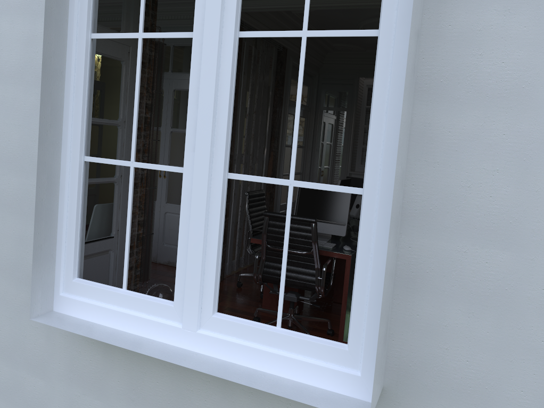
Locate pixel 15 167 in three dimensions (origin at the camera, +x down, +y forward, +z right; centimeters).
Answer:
(-19, 244, -133)

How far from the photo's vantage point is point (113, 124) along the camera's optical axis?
3.47 meters

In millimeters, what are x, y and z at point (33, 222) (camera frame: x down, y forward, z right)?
(92, 2417, -1220)

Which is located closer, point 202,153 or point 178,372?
point 202,153

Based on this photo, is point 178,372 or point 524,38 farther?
point 178,372

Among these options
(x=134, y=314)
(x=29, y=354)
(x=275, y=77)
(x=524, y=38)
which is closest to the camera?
(x=524, y=38)

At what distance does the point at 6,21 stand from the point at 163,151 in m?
3.14

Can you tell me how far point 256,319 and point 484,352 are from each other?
2.62 metres

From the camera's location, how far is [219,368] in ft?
5.96

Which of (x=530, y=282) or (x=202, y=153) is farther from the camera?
(x=202, y=153)

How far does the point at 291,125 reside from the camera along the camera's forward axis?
670 cm

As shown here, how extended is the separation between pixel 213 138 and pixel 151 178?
221 centimetres

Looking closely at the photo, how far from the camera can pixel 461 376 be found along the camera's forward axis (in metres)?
1.67

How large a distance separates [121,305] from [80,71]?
3.44 feet

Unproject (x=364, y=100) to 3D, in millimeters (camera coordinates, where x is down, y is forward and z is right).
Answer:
(-1652, 7459, 1477)

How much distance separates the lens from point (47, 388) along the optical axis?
2.47m

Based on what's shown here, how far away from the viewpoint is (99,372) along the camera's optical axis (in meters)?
2.32

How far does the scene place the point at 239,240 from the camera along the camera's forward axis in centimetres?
556

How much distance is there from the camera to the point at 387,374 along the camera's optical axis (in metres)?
1.78

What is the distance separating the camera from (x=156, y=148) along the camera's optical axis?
3.91 meters

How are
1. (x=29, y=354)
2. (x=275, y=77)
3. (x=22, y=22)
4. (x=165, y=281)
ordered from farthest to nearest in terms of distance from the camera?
(x=275, y=77) → (x=165, y=281) → (x=29, y=354) → (x=22, y=22)

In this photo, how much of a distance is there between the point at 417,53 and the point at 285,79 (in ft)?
15.3

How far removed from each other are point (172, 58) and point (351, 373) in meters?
4.56
